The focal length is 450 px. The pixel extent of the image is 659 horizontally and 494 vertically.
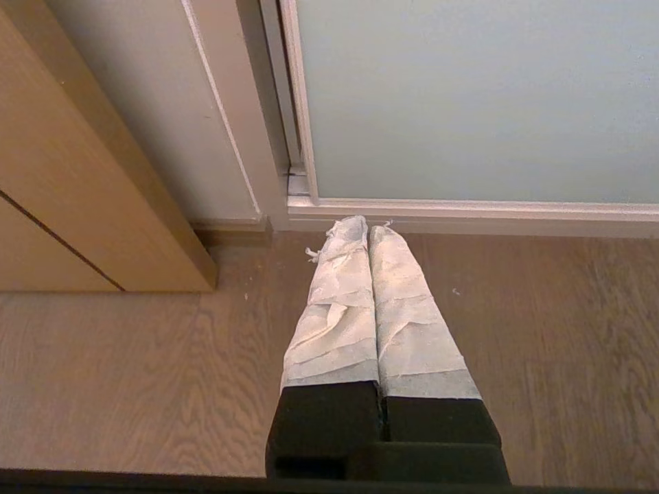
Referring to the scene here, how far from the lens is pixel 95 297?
783 millimetres

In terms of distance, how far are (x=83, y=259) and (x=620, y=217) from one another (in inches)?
33.59

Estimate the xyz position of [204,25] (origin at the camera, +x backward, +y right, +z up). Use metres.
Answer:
(-0.424, -0.120, 0.212)

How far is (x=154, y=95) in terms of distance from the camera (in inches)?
19.65

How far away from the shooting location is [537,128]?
1.904ft

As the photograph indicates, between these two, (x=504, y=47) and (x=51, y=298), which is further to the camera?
(x=51, y=298)

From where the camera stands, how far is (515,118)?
56.5 centimetres

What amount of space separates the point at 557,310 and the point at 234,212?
1.836 feet

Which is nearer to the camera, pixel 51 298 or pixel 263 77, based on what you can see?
pixel 263 77

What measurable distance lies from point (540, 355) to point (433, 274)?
210mm

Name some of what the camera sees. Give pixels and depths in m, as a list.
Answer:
- wood-coloured cabinet (4, 151): 0.409 m
- wooden floor (53, 385): 0.720 m

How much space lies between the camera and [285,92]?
587 millimetres

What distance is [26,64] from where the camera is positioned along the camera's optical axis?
1.038ft

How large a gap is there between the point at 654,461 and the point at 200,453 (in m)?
0.663

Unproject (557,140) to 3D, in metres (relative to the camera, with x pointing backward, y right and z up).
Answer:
(-0.602, 0.303, 0.143)

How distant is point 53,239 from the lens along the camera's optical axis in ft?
1.884

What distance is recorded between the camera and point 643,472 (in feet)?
2.081
